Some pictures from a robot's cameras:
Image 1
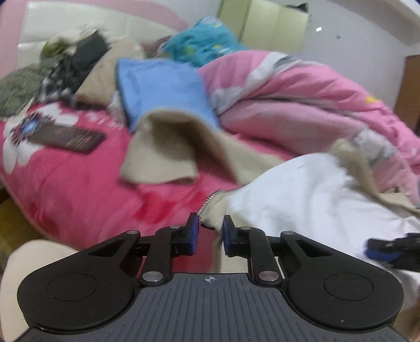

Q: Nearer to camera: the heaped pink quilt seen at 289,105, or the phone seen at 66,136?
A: phone
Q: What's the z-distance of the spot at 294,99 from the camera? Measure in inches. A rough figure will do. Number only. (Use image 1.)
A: 18
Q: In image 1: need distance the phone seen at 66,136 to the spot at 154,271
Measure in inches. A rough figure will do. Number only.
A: 13
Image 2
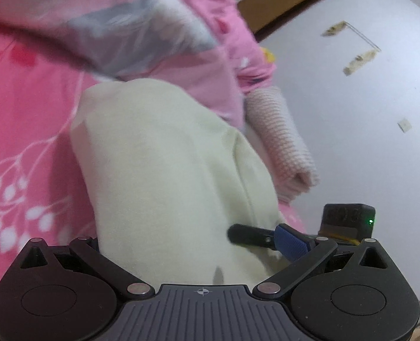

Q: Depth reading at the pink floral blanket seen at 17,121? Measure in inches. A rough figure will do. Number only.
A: 6
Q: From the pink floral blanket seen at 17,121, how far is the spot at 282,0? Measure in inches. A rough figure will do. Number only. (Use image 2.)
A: 92
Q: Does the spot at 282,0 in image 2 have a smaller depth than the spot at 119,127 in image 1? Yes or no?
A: No.
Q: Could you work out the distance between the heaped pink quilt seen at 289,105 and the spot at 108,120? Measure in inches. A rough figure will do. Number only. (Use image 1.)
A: 16
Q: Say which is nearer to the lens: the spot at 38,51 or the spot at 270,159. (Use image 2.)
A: spot at 38,51
